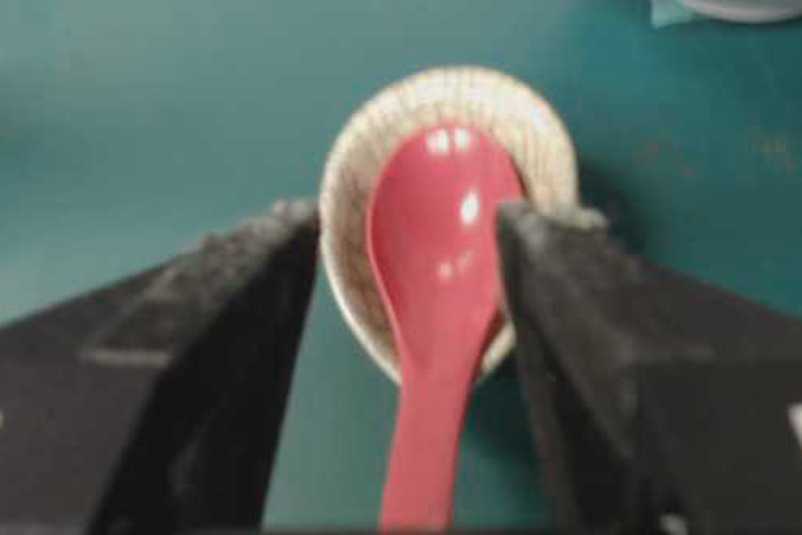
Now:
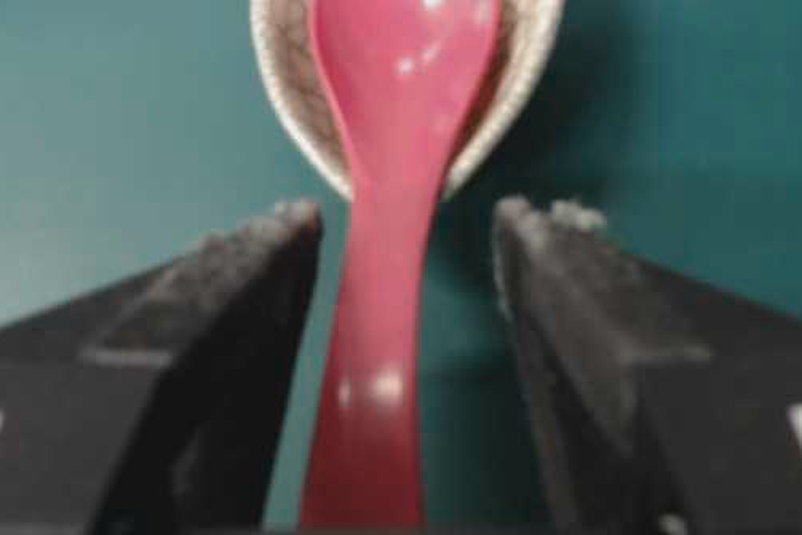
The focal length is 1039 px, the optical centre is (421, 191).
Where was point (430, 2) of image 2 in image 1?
[466, 215]
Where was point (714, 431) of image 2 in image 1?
on the gripper
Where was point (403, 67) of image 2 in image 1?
[443, 271]
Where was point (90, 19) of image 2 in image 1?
[182, 221]
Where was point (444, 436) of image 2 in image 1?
out of view
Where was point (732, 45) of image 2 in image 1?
[727, 242]
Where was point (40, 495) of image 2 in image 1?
on the gripper
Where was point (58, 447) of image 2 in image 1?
on the gripper
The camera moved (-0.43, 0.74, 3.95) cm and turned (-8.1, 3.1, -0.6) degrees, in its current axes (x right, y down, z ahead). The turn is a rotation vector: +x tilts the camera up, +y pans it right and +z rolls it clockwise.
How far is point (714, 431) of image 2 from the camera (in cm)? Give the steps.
In image 1: it moves with the camera, so can't triangulate
Estimated depth ≈ 7.9 cm
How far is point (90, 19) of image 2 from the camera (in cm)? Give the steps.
In image 1: (182, 221)
Lens distortion: small
Without the rotation = (182, 221) rotated by (8.1, -3.1, 0.6) degrees = (121, 70)
Disparity in y = 70 − 19 = 51 px
Pixels from centre = 70 − 191 = -121 px
Depth = (focal length × move down − pixels from centre × move ahead) ÷ disparity = (1039 × 0.74 − (-121) × 3.95) ÷ 51 = (768.86 − (-477.95)) ÷ 51 = 1246.81 ÷ 51 = 24.4 cm
